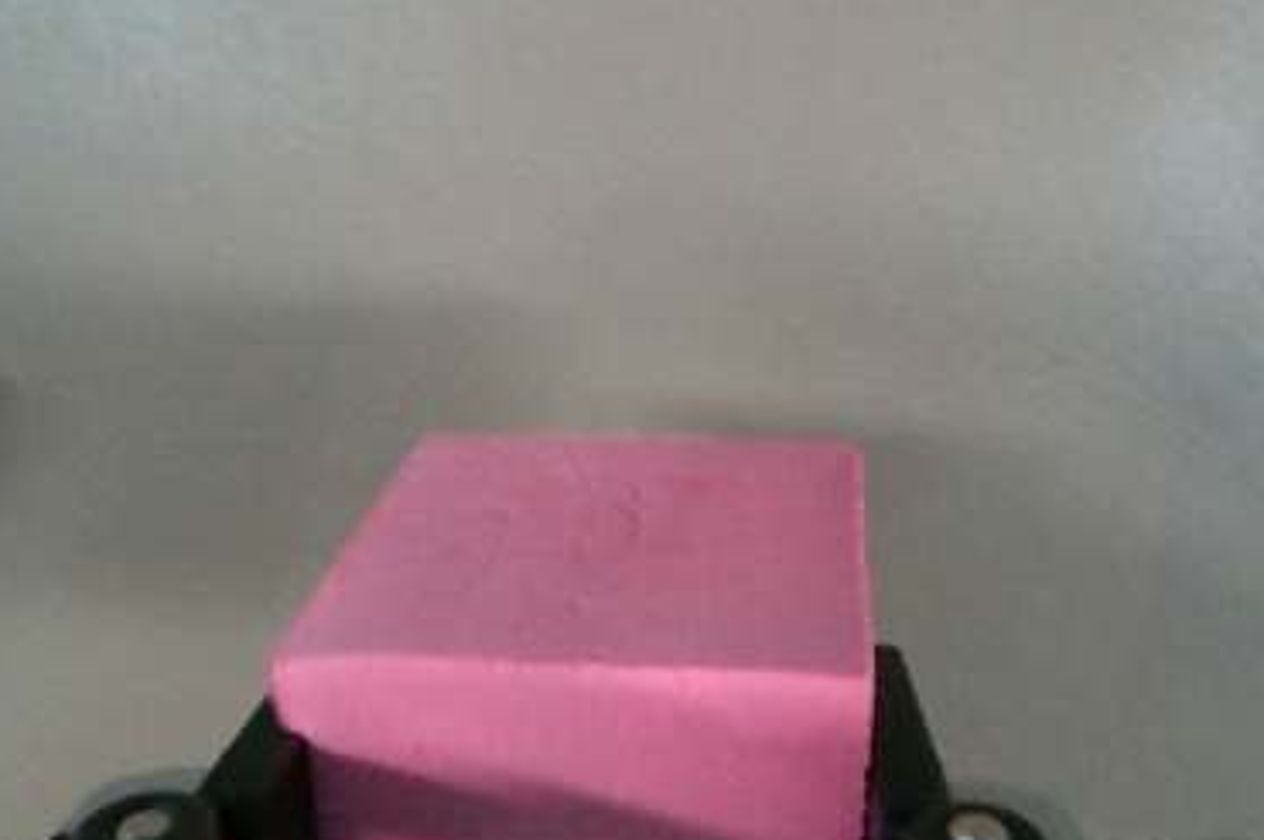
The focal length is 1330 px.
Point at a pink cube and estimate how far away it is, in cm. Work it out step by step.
Location: (572, 681)
Edge pixels: (312, 746), (866, 746)
Size in the image = 866 - 312 = 554 px
Physical size ≈ 5.5 cm
Depth = focal length * physical size / size in the image = 1330 * 5.5 / 554 = 13.2 cm
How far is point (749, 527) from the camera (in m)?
0.157
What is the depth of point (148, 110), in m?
0.263
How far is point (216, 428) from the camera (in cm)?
26.9
